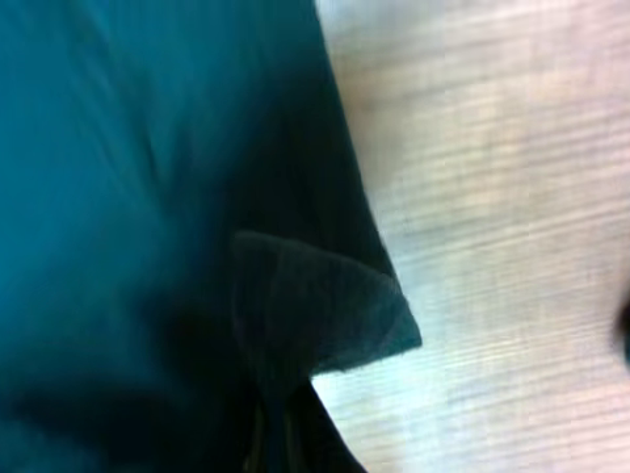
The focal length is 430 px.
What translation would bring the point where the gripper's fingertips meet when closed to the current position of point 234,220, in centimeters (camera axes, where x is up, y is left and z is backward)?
(4.1, 2.2, -7.2)

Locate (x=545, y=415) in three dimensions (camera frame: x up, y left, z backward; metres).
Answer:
(-0.091, -0.117, -0.228)

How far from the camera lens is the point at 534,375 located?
0.706 ft

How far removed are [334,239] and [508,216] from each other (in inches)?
2.75

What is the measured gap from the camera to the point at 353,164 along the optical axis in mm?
163

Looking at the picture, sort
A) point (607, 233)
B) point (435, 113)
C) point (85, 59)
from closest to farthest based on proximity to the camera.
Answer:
point (85, 59)
point (435, 113)
point (607, 233)

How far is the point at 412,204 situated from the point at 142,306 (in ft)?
0.39

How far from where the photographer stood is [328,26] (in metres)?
0.14

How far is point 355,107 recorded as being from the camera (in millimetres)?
154

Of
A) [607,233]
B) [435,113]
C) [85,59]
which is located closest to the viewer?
[85,59]

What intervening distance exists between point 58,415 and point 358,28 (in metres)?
0.22

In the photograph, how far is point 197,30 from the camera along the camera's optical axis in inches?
5.32

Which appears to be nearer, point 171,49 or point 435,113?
point 171,49

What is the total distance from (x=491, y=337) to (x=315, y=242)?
9.7cm

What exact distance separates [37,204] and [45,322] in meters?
0.06

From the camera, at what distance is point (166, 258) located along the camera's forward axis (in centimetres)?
16.8

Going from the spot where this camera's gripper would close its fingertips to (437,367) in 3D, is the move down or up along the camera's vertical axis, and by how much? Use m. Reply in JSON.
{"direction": "down", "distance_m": 0.028}

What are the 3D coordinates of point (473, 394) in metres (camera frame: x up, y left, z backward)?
(-0.078, -0.078, -0.219)

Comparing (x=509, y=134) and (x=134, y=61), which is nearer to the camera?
(x=134, y=61)

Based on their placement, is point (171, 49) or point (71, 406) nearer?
point (171, 49)

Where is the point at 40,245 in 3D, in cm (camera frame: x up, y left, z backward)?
(-0.3, 11.1, -16.1)

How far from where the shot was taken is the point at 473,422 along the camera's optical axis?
228 millimetres

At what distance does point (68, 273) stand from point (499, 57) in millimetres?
182

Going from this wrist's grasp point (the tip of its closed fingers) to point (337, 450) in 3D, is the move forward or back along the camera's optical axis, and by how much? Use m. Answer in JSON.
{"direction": "back", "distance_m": 0.035}

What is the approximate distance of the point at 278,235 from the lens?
0.17 meters

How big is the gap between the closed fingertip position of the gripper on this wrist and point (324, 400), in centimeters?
13.1

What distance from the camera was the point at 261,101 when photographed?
0.15m
